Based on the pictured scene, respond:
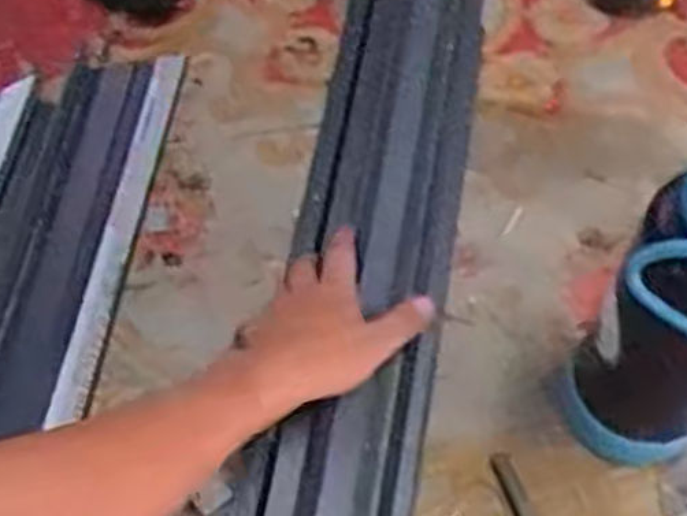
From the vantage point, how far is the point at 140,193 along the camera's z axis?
0.790 meters

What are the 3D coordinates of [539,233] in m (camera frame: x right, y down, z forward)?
(0.151, -0.019, 0.795)

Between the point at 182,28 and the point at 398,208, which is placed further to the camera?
the point at 182,28

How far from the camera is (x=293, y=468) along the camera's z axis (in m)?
0.653

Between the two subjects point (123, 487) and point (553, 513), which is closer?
point (123, 487)

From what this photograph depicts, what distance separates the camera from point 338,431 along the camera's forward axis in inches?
25.65

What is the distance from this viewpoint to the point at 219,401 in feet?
1.708

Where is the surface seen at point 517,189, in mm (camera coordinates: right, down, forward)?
(138, -54, 812)

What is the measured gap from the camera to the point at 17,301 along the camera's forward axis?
0.718 metres

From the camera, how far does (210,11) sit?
91.2 cm

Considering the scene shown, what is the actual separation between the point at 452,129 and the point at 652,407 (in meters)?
0.264

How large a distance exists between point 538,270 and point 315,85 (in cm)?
24.8

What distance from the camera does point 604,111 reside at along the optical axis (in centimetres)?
85.4

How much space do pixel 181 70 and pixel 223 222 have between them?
0.466ft

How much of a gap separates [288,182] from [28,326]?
23.5cm

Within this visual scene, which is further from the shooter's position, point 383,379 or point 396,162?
point 396,162

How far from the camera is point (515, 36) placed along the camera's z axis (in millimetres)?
881

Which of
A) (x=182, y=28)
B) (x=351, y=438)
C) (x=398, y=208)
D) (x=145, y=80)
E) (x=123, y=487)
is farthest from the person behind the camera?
(x=182, y=28)

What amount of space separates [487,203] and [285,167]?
16.5cm

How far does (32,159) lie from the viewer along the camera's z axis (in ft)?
2.571

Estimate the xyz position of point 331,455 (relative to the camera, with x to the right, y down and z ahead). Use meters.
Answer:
(-0.008, 0.126, 0.647)

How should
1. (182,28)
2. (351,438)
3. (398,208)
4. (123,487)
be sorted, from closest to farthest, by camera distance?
(123,487)
(351,438)
(398,208)
(182,28)

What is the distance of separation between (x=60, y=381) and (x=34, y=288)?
0.238 feet
